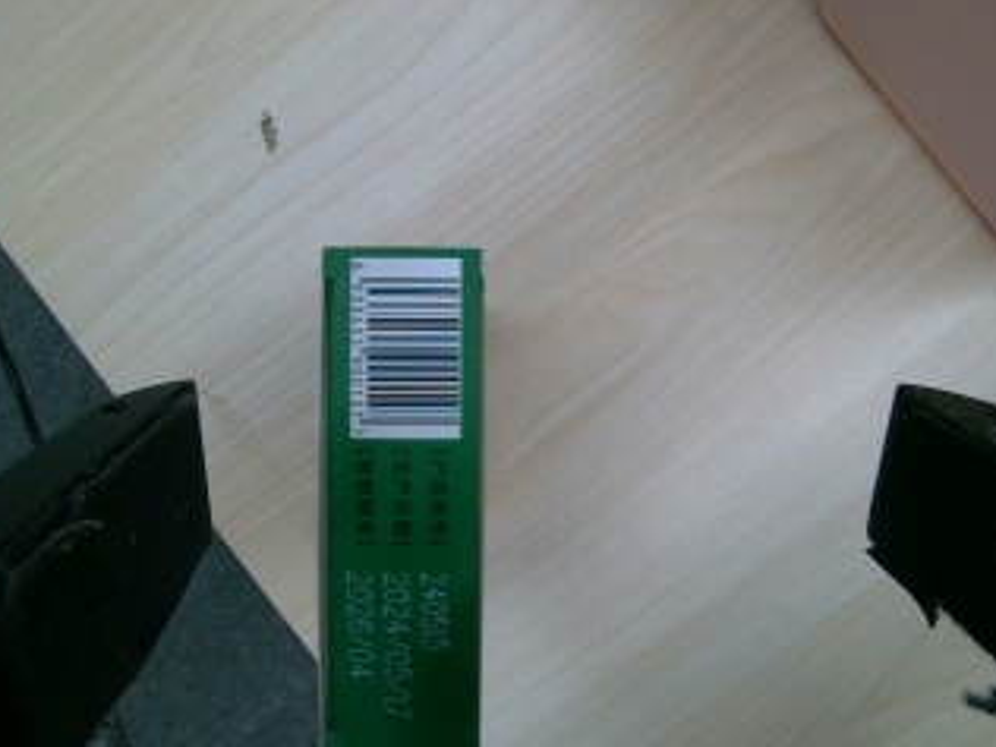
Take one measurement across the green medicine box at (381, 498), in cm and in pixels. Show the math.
Actual size ≈ 2.7 cm
Opposite edges: (326, 498), (480, 498)
Size in the image = 480 - 326 = 154 px
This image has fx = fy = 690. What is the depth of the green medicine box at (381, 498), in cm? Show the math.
Distance = focal length · actual size / size in the image = 690 · 2.7 / 154 = 12.1 cm
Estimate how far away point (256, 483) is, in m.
0.267
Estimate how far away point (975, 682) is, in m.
0.253
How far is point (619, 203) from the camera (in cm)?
25.6
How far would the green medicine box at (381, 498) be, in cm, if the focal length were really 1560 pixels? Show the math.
Distance = focal length · actual size / size in the image = 1560 · 2.7 / 154 = 27.4 cm
